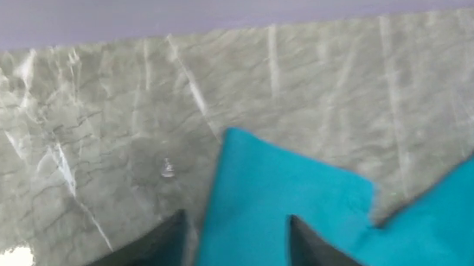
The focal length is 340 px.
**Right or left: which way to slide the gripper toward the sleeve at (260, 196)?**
Right, as far as I can tell.

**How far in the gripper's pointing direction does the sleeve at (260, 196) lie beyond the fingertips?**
Approximately 2.8 inches.

